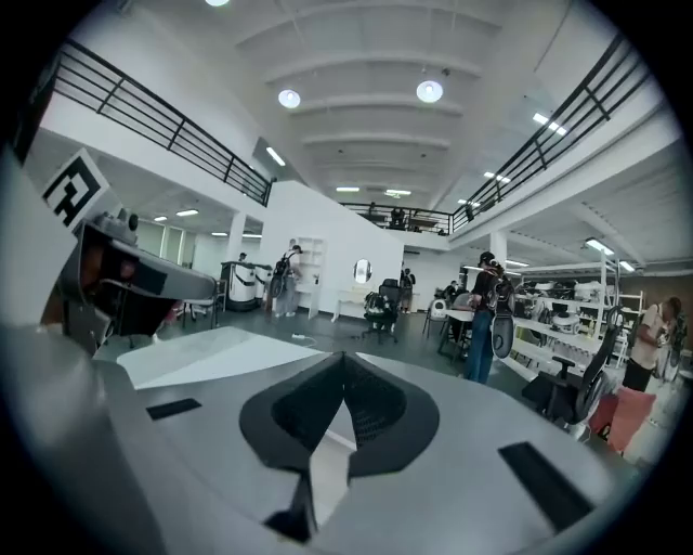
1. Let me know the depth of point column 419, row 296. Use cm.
I'd estimate 552 centimeters.
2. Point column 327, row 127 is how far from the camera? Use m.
Point column 327, row 127 sits about 4.46 meters away.
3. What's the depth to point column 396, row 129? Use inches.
The depth is 165 inches.
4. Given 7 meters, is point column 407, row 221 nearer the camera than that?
yes
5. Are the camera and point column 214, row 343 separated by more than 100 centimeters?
no
